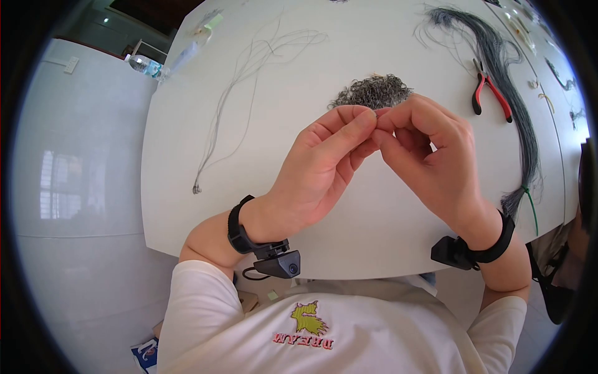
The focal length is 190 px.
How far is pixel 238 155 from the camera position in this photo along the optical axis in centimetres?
32.7

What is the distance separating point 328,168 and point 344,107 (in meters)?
0.063

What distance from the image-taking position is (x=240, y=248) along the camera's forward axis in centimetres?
20.2

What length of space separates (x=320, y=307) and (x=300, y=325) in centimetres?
4.1

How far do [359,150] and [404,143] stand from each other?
0.063 m

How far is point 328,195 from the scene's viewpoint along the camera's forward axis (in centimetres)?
18.9

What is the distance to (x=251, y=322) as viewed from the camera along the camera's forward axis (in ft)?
0.562

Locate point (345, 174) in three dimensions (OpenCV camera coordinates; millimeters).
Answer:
(45, -13, 198)

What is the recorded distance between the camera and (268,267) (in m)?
0.220

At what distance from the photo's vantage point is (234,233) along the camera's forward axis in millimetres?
207

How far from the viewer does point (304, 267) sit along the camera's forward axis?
10.50 inches

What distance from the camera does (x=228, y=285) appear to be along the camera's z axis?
230mm

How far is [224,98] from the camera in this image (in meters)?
0.345

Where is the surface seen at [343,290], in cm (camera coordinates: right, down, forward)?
(7.1, 18.2, 29.5)

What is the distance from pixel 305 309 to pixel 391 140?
0.215 metres

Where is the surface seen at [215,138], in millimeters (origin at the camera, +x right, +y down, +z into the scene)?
(-179, -97, 350)
